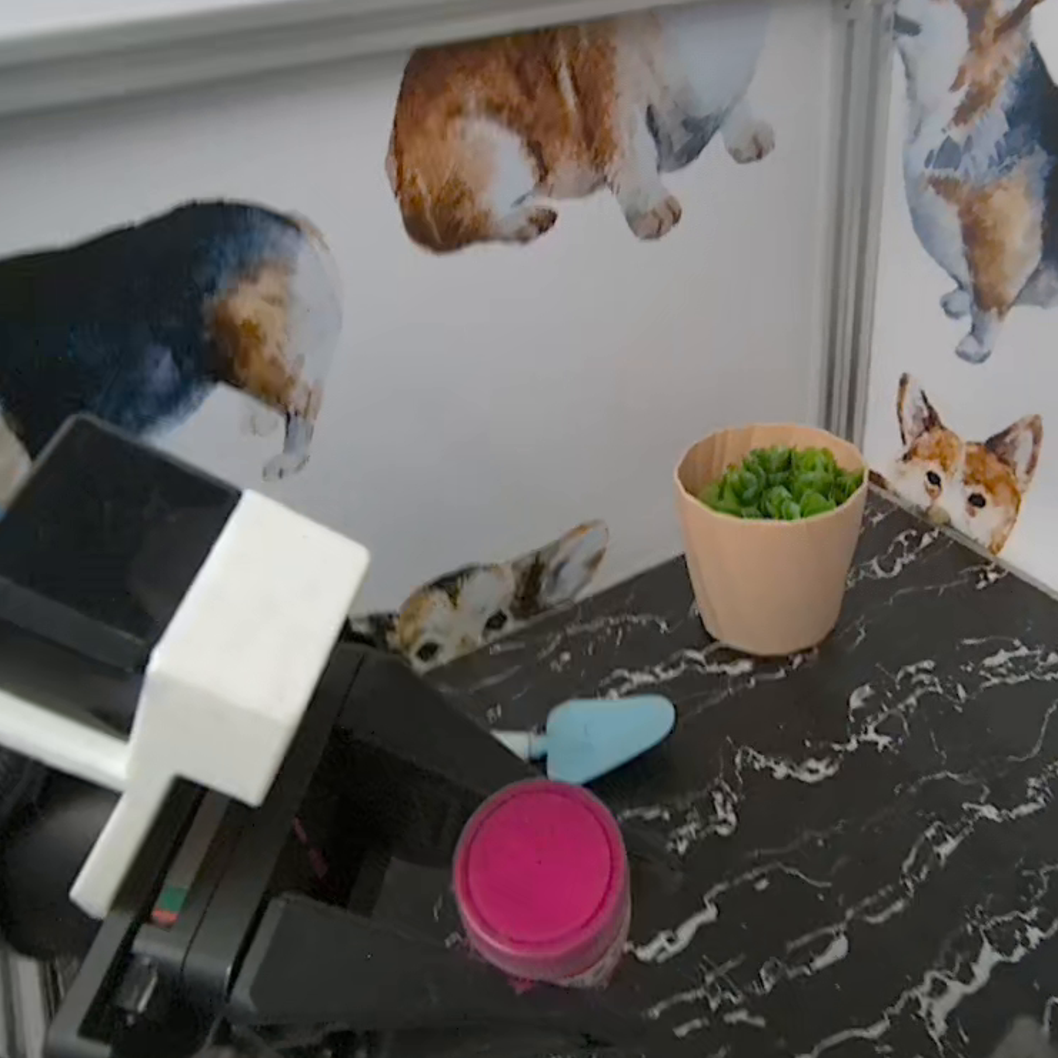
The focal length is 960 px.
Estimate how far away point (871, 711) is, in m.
0.65
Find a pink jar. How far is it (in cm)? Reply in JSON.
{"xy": [540, 878], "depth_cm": 17.5}
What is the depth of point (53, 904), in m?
0.19
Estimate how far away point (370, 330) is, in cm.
63.7
